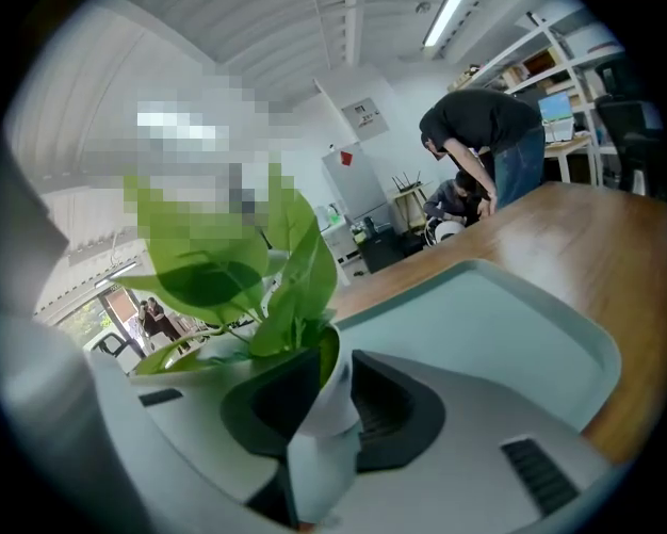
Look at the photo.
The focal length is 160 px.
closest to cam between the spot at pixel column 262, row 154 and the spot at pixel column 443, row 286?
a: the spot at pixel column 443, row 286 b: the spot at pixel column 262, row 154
a
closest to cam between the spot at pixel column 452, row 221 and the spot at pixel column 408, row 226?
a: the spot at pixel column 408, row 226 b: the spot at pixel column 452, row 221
b
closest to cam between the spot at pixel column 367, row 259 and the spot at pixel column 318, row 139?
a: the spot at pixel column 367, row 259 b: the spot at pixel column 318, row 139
a
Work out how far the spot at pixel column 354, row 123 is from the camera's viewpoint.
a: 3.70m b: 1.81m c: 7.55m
b
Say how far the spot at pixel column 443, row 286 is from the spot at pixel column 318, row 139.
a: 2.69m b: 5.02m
a
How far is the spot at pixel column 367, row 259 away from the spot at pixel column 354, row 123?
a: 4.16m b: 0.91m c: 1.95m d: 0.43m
c
